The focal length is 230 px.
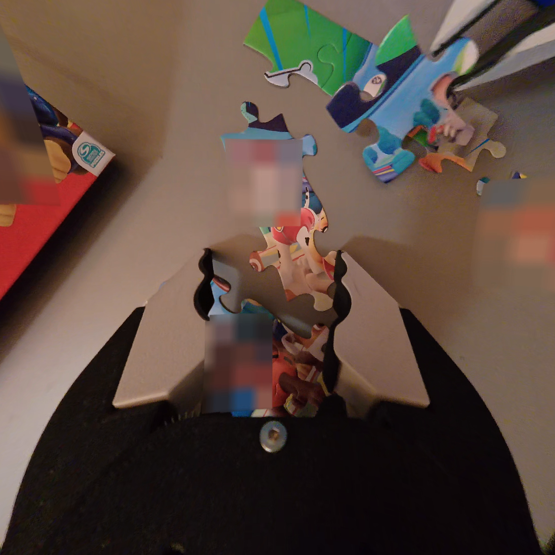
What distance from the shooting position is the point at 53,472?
0.156 ft

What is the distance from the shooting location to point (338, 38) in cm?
15.6

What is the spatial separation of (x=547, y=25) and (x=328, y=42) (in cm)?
11.8

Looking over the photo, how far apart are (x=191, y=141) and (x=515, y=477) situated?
19.6cm

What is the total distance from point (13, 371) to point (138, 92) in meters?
0.192

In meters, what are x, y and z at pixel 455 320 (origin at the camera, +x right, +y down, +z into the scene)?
(0.119, 0.028, 0.156)

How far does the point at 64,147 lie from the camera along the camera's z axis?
112 mm

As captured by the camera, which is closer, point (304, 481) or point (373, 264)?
point (304, 481)

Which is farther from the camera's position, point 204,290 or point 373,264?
point 373,264

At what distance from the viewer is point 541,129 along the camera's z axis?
0.526 ft

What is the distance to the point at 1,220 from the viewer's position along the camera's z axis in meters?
0.109

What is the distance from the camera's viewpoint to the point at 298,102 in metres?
0.155

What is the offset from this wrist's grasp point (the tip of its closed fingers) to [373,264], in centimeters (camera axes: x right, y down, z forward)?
(6.4, 0.6, 0.2)

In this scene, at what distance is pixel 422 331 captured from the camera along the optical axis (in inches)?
3.19

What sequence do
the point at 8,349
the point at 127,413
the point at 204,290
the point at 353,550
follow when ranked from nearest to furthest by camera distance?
the point at 353,550 → the point at 127,413 → the point at 204,290 → the point at 8,349

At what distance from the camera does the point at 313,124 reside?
15.5 centimetres

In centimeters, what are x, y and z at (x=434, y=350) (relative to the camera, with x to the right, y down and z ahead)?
(5.0, 2.3, 7.4)

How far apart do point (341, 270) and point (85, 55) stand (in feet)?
0.695

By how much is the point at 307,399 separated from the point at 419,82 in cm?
18.1

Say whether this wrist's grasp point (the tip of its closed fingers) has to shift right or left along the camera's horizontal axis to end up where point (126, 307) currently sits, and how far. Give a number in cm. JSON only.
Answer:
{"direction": "left", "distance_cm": 9.6}

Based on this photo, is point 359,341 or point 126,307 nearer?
point 359,341

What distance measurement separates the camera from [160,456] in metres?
0.047

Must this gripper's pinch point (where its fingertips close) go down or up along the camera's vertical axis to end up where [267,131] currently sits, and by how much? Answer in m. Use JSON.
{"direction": "up", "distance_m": 0.082}

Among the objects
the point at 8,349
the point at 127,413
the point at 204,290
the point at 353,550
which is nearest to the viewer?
the point at 353,550

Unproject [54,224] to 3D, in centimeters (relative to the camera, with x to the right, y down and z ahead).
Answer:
(-11.8, -2.8, 12.3)

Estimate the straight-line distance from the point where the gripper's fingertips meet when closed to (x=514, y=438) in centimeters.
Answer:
19.9

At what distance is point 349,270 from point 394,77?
93mm
